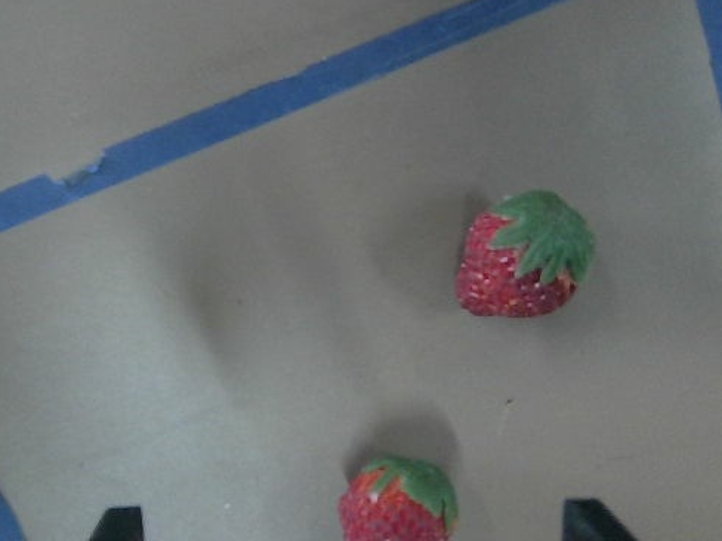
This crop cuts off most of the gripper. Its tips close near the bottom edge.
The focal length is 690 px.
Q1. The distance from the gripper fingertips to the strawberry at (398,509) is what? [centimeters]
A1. 3.0 centimeters

